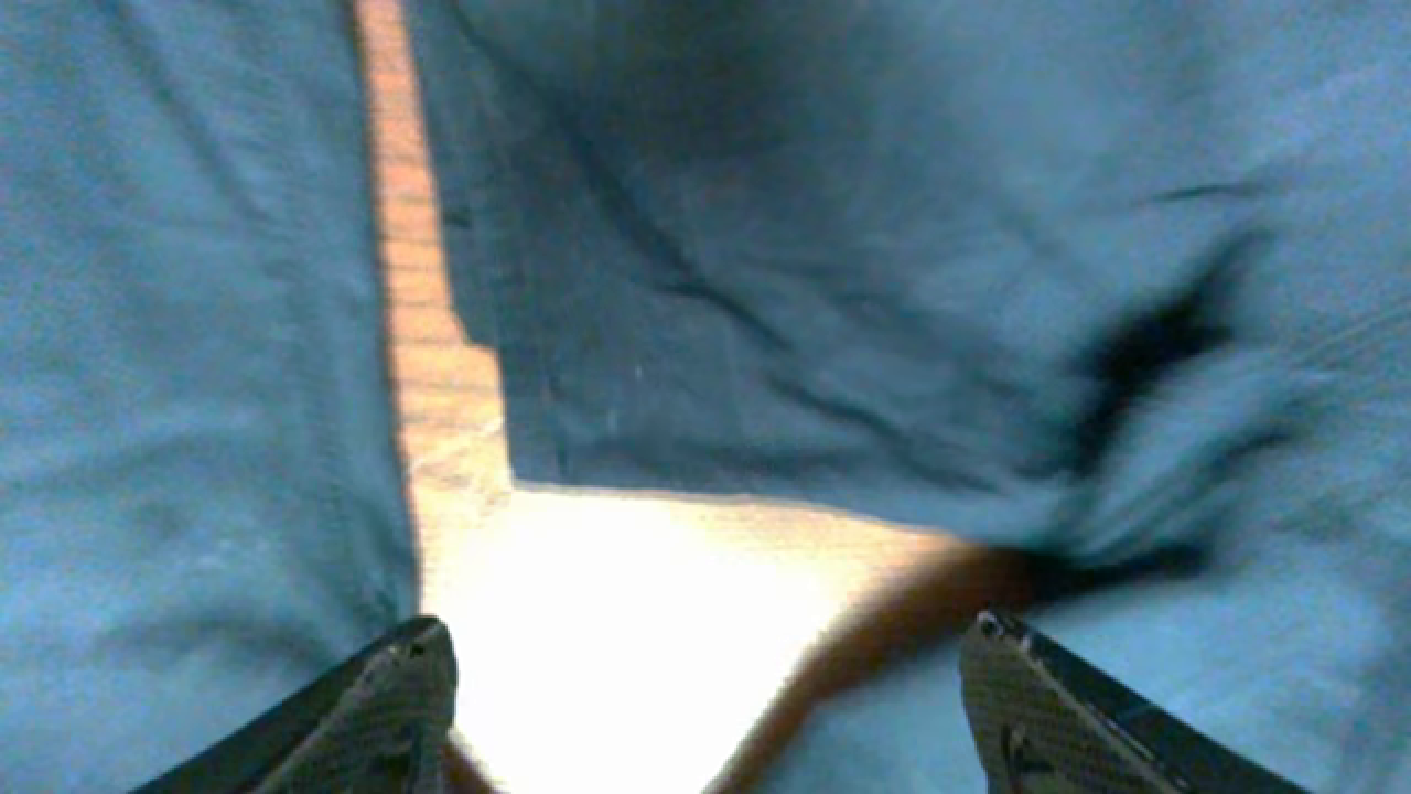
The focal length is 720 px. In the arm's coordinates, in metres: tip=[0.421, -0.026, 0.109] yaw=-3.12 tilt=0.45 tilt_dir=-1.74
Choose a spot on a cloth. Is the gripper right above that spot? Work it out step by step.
Cloth: pixel (208, 563)
Spot straight below the gripper: (672, 507)
Error right in the picture ≈ -0.115 m
Error up in the picture ≈ -0.010 m
Picture right, in the arm's axes = (cos(yaw), sin(yaw)) = (cos(-3.12), sin(-3.12)) = (-1.000, -0.022)
Picture up, in the arm's axes = (-sin(yaw), cos(yaw)) = (0.022, -1.000)
Move = error right · picture right + error up · picture up = -0.115 · (-1.000, -0.022) + (-0.010) · (0.022, -1.000) = (0.115, 0.013) m
Goal = tip + move = (0.421, -0.026) + (0.115, 0.013) = (0.536, -0.013) m
Distance to move = √(0.115² + 0.013²) = 0.116 m
Lined up (within 0.02 m)? 0.116 ≥ 0.02, so no
